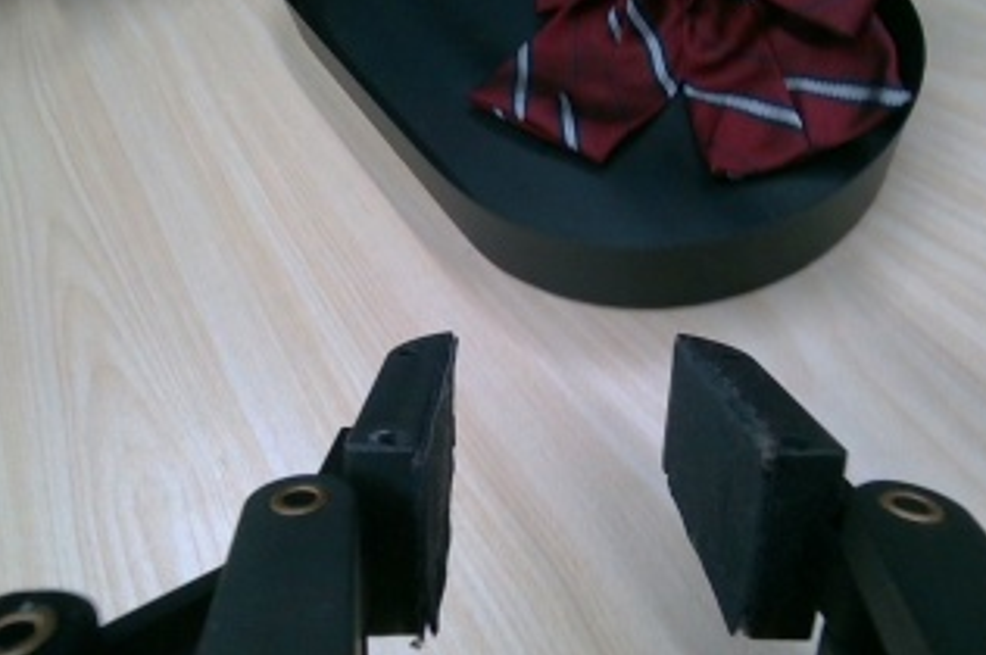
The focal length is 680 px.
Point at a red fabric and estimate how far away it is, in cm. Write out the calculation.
Pixel: (766, 45)
Edges: (497, 68), (893, 68)
Span in pixels = 893 − 497 = 396 px
Actual span ≈ 13.1 cm
Distance from the camera = focal length × actual span / span in pixels = 680 × 13.1 / 396 = 22.5 cm
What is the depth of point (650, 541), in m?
0.165
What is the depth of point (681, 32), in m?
0.233
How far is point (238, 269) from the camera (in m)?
0.240
